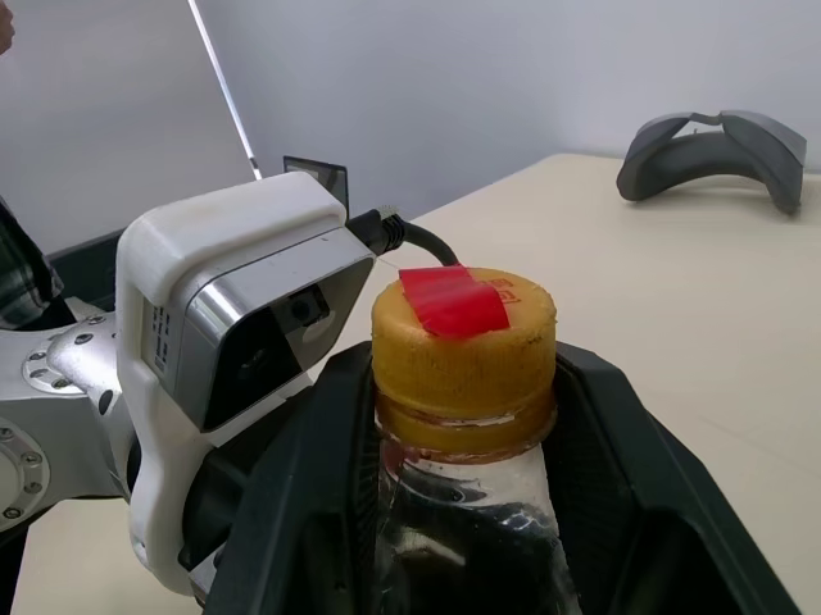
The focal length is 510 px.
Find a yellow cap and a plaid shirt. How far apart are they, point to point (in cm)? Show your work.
Yellow cap: pixel (438, 383), depth ≈ 6.9 cm
Plaid shirt: pixel (32, 282), depth ≈ 80.2 cm
Difference across the image ≈ 59.1 cm
Depth difference = 80.2 - 6.9 = 73.3 cm
Straight-line distance = sqrt(difference across the image^2 + depth difference^2) = sqrt(59.1^2 + 73.3^2) = 94.2 cm
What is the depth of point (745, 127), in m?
0.429
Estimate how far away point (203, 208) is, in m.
0.094
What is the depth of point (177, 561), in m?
0.136
